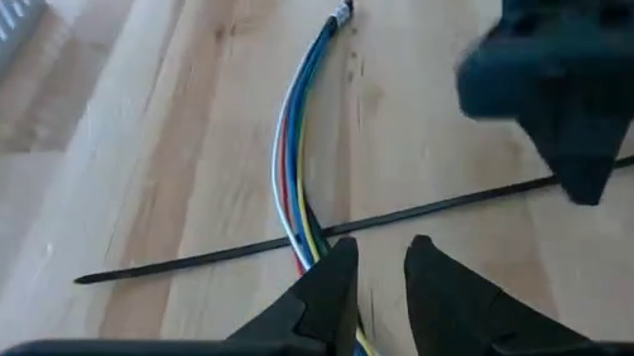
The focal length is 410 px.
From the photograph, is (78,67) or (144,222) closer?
(144,222)

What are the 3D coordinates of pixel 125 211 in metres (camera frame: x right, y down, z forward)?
(-0.103, 0.018, 0.226)

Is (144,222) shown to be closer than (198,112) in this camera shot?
Yes

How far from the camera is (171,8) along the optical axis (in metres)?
0.329

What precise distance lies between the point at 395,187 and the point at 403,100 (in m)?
0.062

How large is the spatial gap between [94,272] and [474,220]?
7.49 inches

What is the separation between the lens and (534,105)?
0.106m

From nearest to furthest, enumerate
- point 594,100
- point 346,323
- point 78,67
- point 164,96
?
point 346,323, point 594,100, point 164,96, point 78,67

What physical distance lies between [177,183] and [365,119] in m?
0.113

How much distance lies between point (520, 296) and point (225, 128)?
18.3 centimetres

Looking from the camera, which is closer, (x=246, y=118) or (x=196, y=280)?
(x=196, y=280)

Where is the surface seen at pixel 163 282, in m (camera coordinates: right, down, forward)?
(-0.074, 0.050, 0.201)

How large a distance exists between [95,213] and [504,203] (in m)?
0.216

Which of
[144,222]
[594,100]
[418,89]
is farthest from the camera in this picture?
[418,89]

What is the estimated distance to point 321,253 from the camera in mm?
193

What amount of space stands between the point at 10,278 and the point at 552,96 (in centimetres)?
25.3

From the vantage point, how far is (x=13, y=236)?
22.7cm

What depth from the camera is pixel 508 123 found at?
226 millimetres

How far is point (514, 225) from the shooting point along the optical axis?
192mm

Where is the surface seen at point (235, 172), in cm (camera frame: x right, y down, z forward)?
(-4.5, -0.3, 23.2)

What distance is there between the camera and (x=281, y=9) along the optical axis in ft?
1.018

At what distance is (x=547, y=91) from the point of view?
102 mm

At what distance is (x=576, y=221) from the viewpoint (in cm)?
18.9
